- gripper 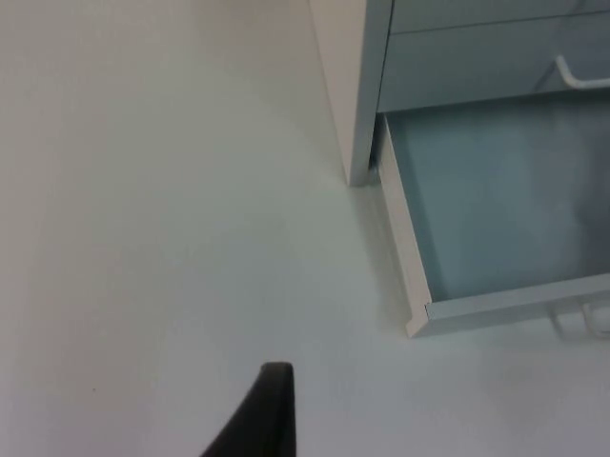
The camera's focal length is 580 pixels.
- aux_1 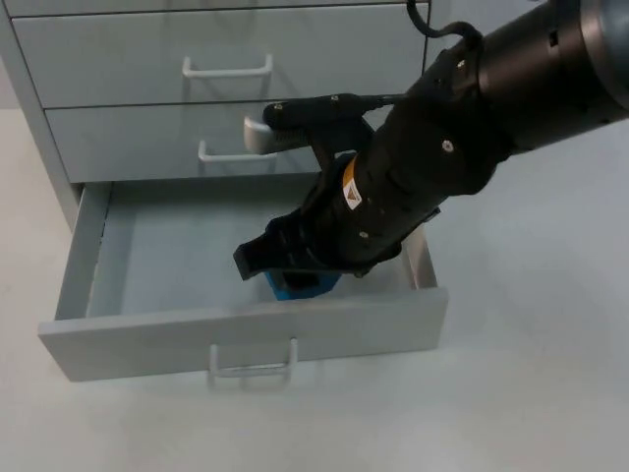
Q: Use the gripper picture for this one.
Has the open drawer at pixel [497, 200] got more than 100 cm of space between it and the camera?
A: no
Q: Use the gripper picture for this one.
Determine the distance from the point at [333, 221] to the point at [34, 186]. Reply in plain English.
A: Looks like 26.5 cm.
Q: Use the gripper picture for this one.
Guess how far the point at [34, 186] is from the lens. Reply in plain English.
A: 52.0 cm or so.
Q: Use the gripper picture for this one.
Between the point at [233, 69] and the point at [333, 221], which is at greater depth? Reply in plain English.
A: the point at [233, 69]
